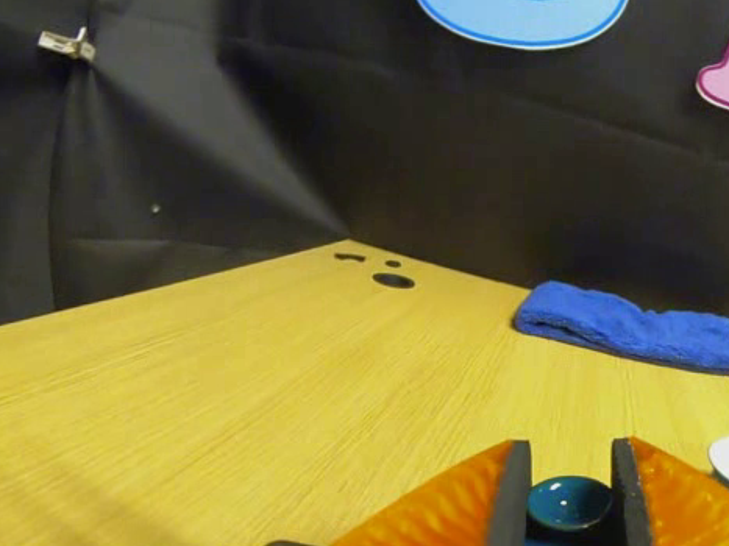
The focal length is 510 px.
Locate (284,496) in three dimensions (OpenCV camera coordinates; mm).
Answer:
(-52, 123, 228)

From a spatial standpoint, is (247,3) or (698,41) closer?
(698,41)

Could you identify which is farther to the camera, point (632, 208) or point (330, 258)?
point (330, 258)

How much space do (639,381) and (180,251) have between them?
691 mm

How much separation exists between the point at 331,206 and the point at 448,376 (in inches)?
18.69

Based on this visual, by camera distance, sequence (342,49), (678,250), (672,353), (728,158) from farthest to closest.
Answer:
1. (342,49)
2. (678,250)
3. (728,158)
4. (672,353)

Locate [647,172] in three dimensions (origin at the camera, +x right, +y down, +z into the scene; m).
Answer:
(0.361, -0.149, 0.568)

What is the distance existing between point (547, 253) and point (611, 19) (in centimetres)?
37.9

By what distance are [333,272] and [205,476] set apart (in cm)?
44.9

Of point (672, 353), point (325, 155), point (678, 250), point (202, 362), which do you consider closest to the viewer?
point (202, 362)

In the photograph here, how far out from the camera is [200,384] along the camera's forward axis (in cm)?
32.1

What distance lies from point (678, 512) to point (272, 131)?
0.765 meters

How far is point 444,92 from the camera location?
2.099 ft

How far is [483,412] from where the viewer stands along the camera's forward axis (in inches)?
13.80

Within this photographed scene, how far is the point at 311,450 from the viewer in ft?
0.900

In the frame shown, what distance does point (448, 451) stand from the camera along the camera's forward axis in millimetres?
293

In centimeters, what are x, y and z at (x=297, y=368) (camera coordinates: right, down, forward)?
(-5.5, 8.0, 37.5)

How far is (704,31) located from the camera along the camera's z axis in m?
0.462

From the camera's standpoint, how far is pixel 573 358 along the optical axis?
0.487 m

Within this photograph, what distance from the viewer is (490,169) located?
665 millimetres

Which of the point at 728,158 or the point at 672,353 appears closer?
the point at 672,353

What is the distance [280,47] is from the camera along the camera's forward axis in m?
0.687

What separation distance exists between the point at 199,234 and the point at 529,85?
0.565 meters
